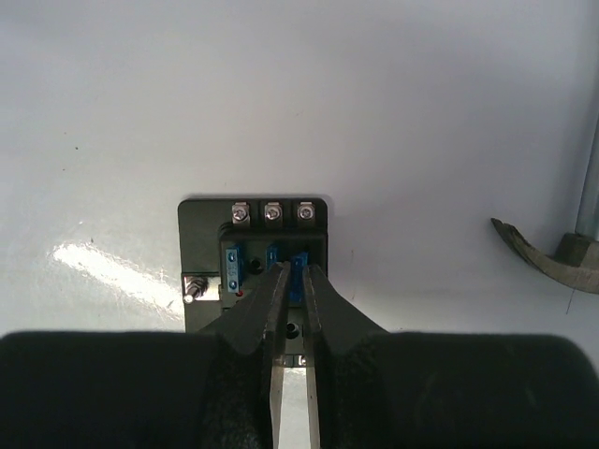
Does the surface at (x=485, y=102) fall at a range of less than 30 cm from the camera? Yes
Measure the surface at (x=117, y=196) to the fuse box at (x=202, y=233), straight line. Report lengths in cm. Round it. 4
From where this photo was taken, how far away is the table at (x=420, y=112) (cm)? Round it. 16
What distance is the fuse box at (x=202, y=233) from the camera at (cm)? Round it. 17
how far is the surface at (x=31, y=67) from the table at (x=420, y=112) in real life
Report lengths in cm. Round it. 18
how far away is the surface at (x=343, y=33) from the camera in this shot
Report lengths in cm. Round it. 16
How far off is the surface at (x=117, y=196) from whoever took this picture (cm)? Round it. 17
